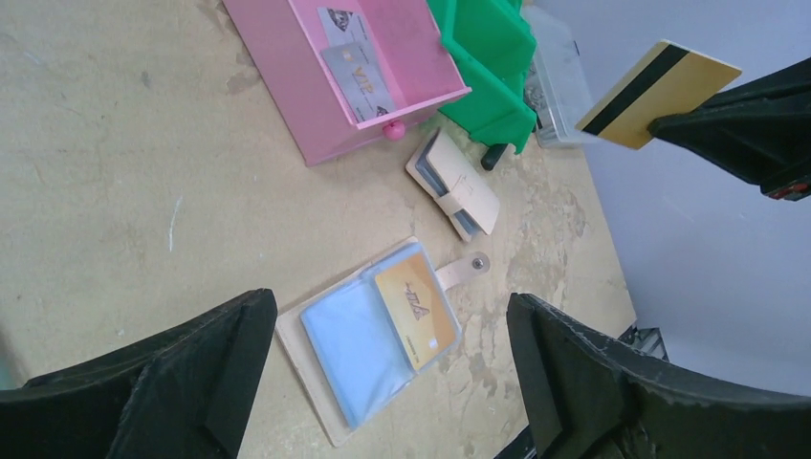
<question>How far ahead of the fingertips, in the direction they point, is the thin card @ 344,26 in millimeters? A rough figure will do. Just the number.</question>
<answer>326</answer>
<question>Should the TCP slide left or right to align with the beige bifold card holder @ 440,169?</question>
<answer>right</answer>
<question>Give the horizontal offset in the image from the fingertips to the thin card @ 344,26. Use millimeters. A rough figure will do.</question>
<answer>left: 56</answer>
<question>I need the approach-axis distance from the fingertips to the beige bifold card holder @ 440,169. Use millimeters. A rough figure will do. Just the number.</question>
<answer>223</answer>
